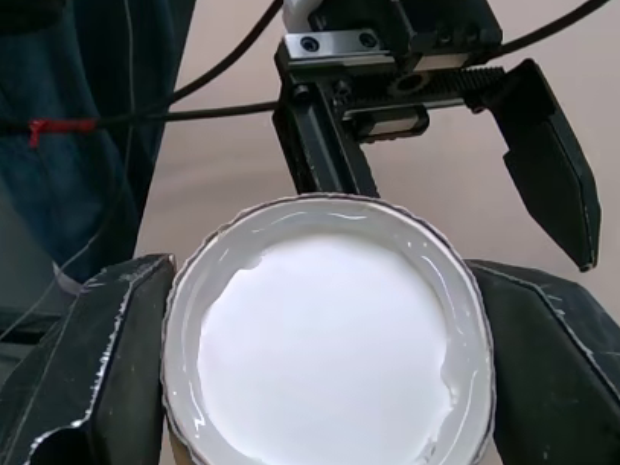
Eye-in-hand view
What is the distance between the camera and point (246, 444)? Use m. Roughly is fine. 0.08 metres
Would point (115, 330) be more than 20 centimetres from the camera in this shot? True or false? False
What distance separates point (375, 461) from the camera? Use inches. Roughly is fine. 3 inches
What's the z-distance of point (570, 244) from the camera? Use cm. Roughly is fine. 20 centimetres
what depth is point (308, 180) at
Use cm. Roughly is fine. 18 centimetres
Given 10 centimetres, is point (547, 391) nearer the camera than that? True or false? True
